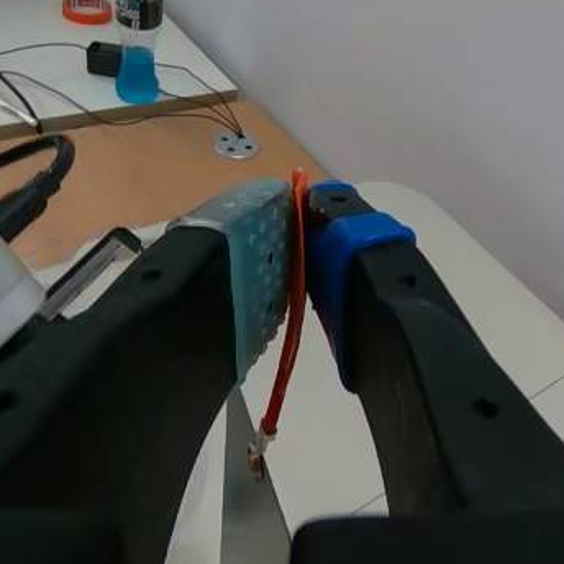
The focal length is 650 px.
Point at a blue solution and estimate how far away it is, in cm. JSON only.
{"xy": [138, 81], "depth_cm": 104.6}
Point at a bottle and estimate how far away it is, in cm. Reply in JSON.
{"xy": [141, 2], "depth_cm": 95.0}
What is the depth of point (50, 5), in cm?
123.2
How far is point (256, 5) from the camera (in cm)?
106.3
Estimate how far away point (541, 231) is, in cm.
72.9
